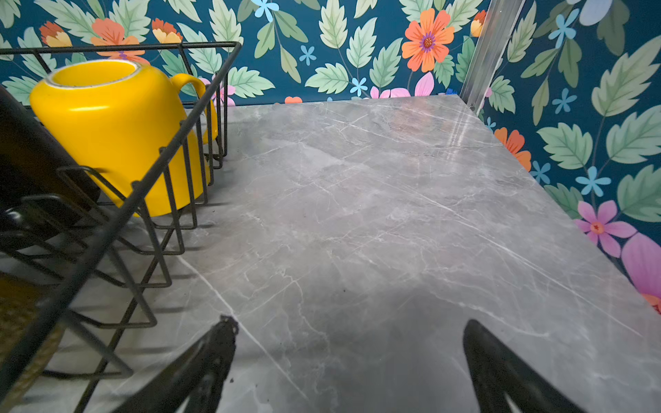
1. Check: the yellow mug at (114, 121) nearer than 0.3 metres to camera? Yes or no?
yes
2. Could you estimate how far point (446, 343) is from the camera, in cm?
16.2 centimetres
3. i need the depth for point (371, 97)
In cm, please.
44.9 centimetres
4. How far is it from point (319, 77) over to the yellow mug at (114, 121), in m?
0.326 metres
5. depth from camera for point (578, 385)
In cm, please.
14.7 centimetres
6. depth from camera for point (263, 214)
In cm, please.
23.8 centimetres
